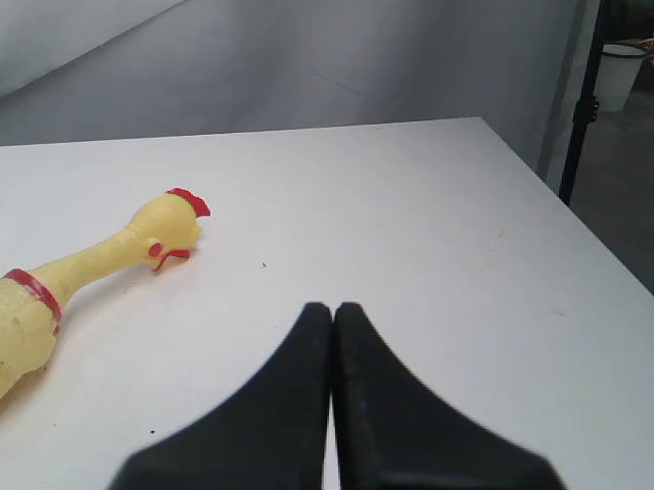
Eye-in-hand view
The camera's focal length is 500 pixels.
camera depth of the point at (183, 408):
12.5 inches.
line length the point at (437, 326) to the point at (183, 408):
7.3 inches.
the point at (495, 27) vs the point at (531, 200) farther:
The point at (495, 27).
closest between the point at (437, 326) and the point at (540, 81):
The point at (437, 326).
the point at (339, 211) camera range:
20.1 inches.
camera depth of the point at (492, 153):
24.3 inches.
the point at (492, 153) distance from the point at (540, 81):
15.9 inches.
